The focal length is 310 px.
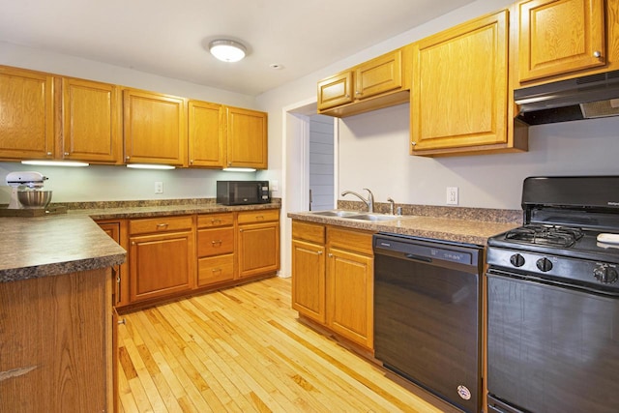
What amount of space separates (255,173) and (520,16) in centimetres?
331

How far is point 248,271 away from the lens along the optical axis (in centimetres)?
355

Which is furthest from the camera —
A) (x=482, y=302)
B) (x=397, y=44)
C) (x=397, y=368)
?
(x=397, y=44)

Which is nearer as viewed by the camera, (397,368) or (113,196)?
(397,368)

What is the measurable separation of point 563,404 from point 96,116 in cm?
371

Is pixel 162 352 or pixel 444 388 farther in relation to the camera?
pixel 162 352

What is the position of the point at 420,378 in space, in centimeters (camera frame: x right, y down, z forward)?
(60, 93, 166)

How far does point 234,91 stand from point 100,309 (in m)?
3.57

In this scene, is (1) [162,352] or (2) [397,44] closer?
(1) [162,352]

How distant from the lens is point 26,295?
89cm

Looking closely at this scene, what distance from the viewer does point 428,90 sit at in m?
1.95

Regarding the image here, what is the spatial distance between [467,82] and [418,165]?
73 centimetres

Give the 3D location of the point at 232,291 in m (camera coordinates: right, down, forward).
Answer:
(-0.84, 0.93, 3.36)

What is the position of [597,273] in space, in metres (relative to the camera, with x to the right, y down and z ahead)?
(1.03, 0.24, 1.10)

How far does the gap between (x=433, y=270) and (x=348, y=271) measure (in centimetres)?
63

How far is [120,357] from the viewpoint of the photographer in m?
2.04

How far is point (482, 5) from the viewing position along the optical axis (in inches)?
79.9

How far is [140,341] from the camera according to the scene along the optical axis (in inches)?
88.9

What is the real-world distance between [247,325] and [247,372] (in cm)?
65

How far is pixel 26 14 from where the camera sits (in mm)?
2213

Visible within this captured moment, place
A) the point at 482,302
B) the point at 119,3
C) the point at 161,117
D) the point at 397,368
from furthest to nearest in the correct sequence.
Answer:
the point at 161,117, the point at 119,3, the point at 397,368, the point at 482,302

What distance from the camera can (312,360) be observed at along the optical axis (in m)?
2.03

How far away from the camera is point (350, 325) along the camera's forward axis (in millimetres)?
2068
